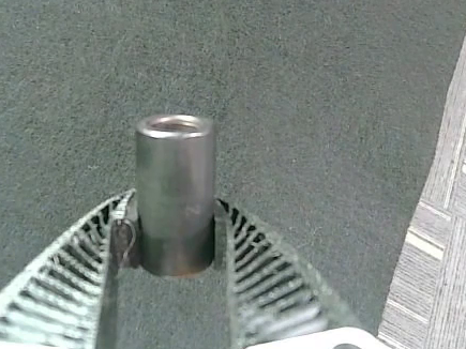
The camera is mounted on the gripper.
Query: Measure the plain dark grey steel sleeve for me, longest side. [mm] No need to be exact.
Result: The span of the plain dark grey steel sleeve along its longest direction is 40 mm.
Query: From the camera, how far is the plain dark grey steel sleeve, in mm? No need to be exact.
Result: The plain dark grey steel sleeve is at a depth of 115 mm.
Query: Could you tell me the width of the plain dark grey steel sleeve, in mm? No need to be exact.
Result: The true width of the plain dark grey steel sleeve is 19 mm.
